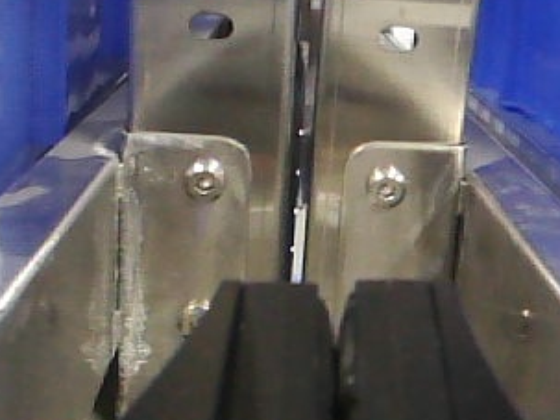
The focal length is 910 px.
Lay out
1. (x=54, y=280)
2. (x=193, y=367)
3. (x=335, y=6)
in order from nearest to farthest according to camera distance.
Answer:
1. (x=193, y=367)
2. (x=54, y=280)
3. (x=335, y=6)

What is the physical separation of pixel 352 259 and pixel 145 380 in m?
0.08

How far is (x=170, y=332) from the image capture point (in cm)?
31.7

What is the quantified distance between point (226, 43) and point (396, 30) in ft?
0.18

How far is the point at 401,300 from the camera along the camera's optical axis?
0.345ft

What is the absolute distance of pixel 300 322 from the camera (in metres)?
0.10

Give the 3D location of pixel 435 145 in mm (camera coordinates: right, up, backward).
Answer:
(52, 21, -302)

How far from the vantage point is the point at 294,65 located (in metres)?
0.28

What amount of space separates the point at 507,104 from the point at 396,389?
41.7 cm

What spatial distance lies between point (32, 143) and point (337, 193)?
10.9 cm

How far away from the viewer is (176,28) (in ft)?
0.92

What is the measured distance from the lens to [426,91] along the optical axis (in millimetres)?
294

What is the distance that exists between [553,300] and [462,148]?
0.08m

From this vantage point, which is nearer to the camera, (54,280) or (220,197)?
(54,280)

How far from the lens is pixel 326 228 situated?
306 millimetres

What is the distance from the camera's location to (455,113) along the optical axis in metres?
0.30

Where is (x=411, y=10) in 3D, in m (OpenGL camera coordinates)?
(0.041, 0.062, -0.280)

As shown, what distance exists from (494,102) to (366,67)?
0.760 ft

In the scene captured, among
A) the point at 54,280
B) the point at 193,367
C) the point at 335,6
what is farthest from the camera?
the point at 335,6

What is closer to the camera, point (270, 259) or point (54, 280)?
point (54, 280)

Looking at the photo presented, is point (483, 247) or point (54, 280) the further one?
point (483, 247)

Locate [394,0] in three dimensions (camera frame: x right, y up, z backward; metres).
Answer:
(0.036, 0.065, -0.278)

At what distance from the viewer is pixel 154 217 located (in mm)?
308
